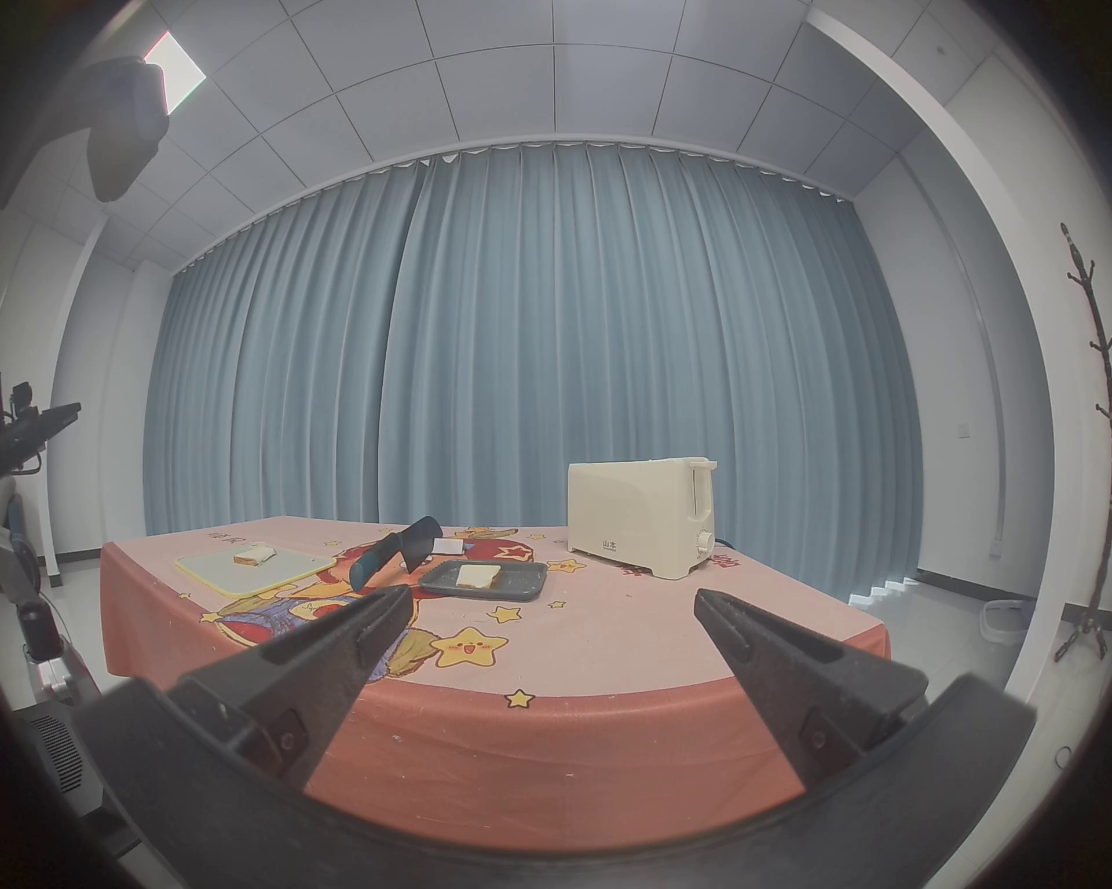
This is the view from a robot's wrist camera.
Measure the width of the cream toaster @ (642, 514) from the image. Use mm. roughly 149 millimetres
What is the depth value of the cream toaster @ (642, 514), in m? roughly 0.402 metres
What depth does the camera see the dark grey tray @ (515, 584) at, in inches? roughly 14.3 inches
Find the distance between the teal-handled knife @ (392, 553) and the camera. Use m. roughly 0.356 metres
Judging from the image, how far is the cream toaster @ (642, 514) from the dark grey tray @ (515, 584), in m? roughly 0.192 metres
